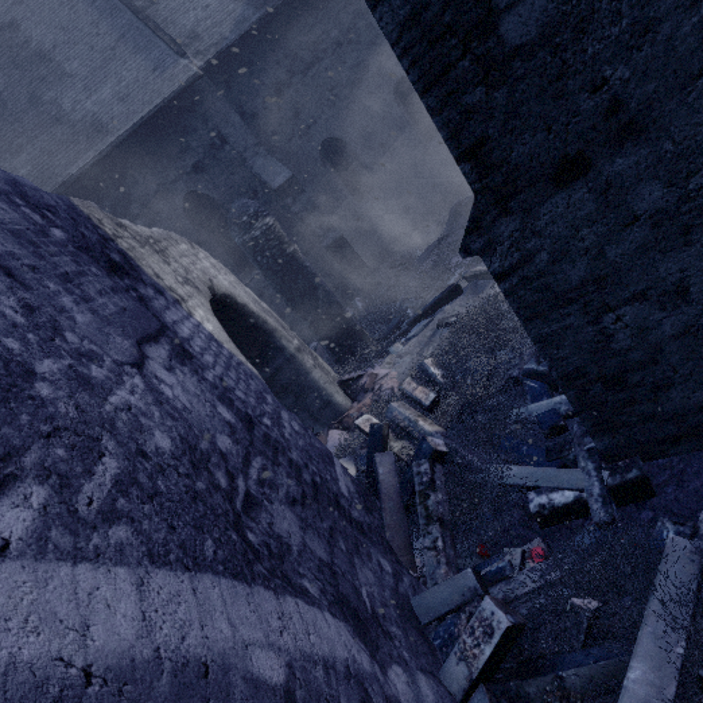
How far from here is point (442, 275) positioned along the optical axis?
29.3ft

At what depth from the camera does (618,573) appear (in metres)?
2.43

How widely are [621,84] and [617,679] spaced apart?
2.92 meters

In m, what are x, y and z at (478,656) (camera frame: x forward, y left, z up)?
(2.35, -0.74, -1.77)

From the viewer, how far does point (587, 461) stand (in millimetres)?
3216

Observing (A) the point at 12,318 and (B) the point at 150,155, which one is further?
(B) the point at 150,155

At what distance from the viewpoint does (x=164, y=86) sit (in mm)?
11517

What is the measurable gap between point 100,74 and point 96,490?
1444 centimetres

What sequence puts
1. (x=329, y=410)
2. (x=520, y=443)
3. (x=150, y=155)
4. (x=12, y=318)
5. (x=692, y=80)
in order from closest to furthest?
(x=12, y=318) → (x=692, y=80) → (x=520, y=443) → (x=329, y=410) → (x=150, y=155)

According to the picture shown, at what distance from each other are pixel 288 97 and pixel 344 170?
2.35 m

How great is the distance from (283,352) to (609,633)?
5611 mm

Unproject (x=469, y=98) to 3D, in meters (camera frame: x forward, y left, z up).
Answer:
(2.22, -0.60, 1.27)

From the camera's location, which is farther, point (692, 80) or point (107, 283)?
point (107, 283)

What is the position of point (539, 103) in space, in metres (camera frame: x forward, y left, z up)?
(2.14, -0.93, 1.22)

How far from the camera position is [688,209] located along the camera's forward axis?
85.9 inches

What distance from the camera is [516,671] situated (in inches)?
92.6

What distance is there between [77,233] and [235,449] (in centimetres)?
180

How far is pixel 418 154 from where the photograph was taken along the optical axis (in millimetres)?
13599

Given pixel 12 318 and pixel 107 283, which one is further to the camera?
pixel 107 283

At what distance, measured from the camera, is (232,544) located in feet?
5.71

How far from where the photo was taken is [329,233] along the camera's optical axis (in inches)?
469

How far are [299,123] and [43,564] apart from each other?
536 inches

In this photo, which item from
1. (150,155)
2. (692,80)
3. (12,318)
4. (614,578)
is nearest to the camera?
(12,318)
